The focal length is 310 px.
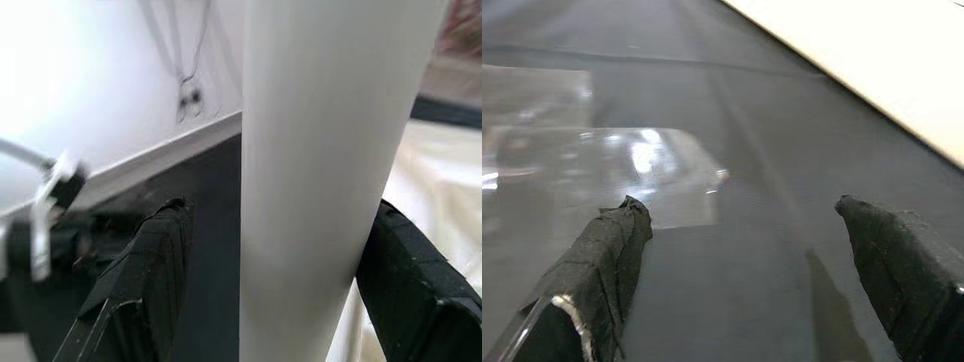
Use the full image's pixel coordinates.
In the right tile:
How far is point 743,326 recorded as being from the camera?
100 millimetres

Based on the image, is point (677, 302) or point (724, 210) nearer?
point (677, 302)

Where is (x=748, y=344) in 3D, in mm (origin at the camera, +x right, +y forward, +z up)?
(7, 96, -52)

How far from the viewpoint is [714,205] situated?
134 millimetres

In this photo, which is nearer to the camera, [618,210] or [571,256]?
[571,256]

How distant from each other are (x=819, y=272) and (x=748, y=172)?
5.8 centimetres

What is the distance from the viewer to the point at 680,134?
160mm

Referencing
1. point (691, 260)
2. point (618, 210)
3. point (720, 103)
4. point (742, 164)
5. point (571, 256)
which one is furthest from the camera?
point (720, 103)

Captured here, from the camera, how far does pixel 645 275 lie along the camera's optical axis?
0.325ft

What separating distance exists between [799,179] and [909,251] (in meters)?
0.099

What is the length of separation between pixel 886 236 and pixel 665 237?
7.4 cm

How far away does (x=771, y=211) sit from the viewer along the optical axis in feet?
0.464

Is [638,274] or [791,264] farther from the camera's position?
[791,264]

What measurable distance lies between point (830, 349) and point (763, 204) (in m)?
0.064

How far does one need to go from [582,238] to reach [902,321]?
0.078 meters

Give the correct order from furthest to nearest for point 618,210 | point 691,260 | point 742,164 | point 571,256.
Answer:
point 742,164 > point 691,260 > point 618,210 > point 571,256

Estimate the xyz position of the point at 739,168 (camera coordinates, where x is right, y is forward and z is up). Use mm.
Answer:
(6, 156, 5)

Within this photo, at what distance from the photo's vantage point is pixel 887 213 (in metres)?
0.078

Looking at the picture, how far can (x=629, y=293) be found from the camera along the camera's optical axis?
0.273ft

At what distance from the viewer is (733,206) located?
137 mm

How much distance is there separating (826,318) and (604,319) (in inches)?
3.06

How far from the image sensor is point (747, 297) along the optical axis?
10.8 cm

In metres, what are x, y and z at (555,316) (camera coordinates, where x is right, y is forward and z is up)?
(-0.032, 0.056, -0.026)
